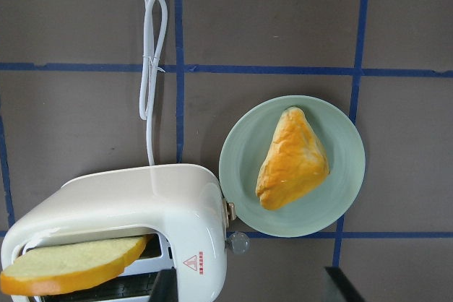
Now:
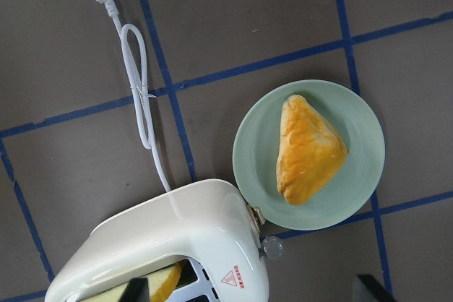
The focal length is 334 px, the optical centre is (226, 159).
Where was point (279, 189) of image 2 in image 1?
[257, 191]
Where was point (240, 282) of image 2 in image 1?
[201, 268]
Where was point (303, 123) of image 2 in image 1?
[296, 135]
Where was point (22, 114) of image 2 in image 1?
[26, 51]
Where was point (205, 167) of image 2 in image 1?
[193, 152]
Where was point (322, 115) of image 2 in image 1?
[315, 133]
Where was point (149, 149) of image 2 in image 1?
[144, 121]
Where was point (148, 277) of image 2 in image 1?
[115, 240]
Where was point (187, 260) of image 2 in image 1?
[156, 235]
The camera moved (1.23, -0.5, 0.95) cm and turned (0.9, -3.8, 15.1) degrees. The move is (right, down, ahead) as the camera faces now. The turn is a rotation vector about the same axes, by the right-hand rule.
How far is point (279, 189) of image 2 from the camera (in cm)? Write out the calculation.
In image 1: (257, 191)
Lens distortion: small
Corrected for the turn = (257, 191) rotated by (-0.9, 3.8, -15.1) degrees = (287, 184)
Shift in x = 287 − 279 = 8 px, too small to triangulate
Estimated depth ≈ 44.3 cm
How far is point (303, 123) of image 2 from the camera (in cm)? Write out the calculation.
In image 1: (296, 135)
Lens distortion: small
Corrected for the turn = (296, 135) rotated by (-0.9, 3.8, -15.1) degrees = (311, 119)
Shift in x = 311 − 303 = 8 px, too small to triangulate
Estimated depth ≈ 41.2 cm
